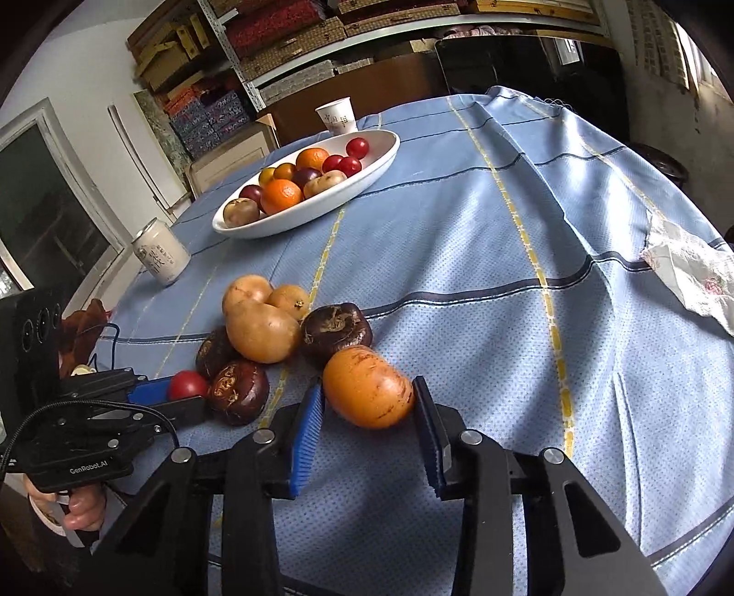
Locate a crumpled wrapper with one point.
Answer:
(688,271)

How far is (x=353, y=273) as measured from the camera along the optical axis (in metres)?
0.206

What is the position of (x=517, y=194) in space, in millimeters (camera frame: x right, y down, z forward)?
(127, -102, 203)

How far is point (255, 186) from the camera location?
32.7cm

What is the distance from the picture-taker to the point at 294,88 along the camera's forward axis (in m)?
1.054

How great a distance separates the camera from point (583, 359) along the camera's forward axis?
3.96 inches

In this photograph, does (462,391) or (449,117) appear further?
(449,117)

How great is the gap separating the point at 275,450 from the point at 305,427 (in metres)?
0.014

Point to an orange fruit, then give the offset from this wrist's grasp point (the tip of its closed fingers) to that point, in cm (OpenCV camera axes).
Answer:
(368, 388), offset (-0.1, -0.8, -2.5)

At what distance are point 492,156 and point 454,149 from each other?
0.058 meters

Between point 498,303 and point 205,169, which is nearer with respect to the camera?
point 498,303

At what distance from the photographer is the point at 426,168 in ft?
0.926

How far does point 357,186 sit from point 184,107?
178.6 cm

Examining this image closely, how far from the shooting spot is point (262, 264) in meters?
0.262

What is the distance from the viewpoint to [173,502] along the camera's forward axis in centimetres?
4.5

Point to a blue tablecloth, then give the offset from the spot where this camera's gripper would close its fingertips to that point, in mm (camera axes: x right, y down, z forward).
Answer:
[459, 257], offset (59, -74, 51)

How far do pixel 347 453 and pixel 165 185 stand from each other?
5.974 ft

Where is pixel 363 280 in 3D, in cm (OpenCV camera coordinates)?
(-0.4, -2.2, 19.6)

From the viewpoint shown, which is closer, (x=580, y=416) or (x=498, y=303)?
(x=580, y=416)

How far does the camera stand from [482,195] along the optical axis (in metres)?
0.216
